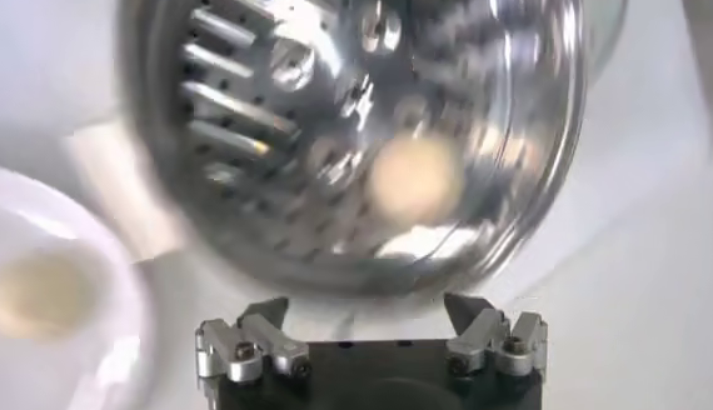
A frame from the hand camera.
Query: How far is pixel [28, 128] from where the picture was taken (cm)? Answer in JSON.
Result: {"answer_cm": 37.2}
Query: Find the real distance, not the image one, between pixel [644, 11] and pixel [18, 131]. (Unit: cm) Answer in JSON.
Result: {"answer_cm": 76.3}
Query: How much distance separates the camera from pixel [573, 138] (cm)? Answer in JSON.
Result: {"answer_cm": 28.6}
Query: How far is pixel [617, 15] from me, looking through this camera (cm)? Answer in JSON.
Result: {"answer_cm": 55.9}
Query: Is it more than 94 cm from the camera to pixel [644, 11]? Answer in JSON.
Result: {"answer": false}
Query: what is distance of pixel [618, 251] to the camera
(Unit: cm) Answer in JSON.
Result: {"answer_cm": 61.5}
